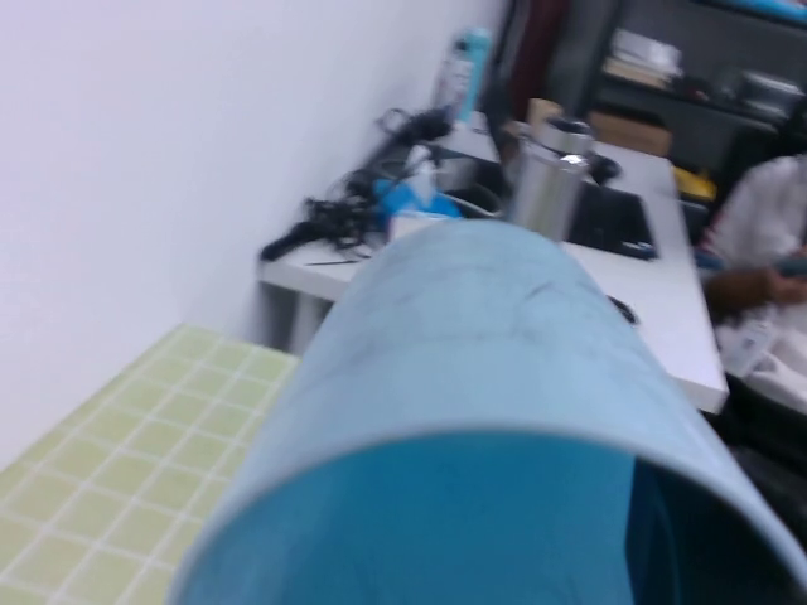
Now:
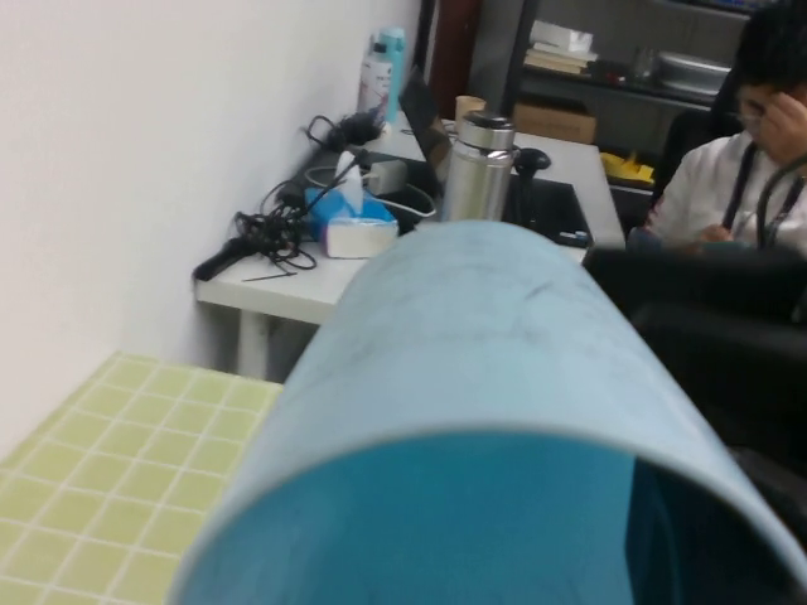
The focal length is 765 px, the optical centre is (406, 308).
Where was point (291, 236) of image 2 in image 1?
[357, 224]
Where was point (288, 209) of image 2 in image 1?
[357, 198]
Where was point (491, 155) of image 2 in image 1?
[564, 159]
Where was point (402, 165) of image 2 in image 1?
[472, 164]
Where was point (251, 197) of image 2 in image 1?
[322, 184]
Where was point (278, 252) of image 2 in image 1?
[342, 239]
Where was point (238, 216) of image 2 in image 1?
[308, 201]
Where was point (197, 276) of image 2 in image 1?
[262, 256]
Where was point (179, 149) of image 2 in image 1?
[258, 130]
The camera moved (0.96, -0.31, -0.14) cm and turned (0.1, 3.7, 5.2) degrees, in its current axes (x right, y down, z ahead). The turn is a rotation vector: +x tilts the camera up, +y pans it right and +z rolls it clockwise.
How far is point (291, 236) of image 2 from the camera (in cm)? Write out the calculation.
Match in image 1: (357, 224)
Lens distortion: small
Corrected for the turn = (357, 224) rotated by (-0.1, -3.7, -5.2) degrees = (300, 232)
Disparity in x = 300 − 291 = 9 px, too small to triangulate
Depth by eye ≈ 87.3 cm
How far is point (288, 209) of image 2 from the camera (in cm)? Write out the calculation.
Match in image 1: (357, 198)
Lens distortion: small
Corrected for the turn = (357, 198) rotated by (-0.1, -3.7, -5.2) degrees = (297, 206)
Disparity in x = 297 − 288 = 9 px, too small to triangulate
Depth by eye ≈ 92.1 cm
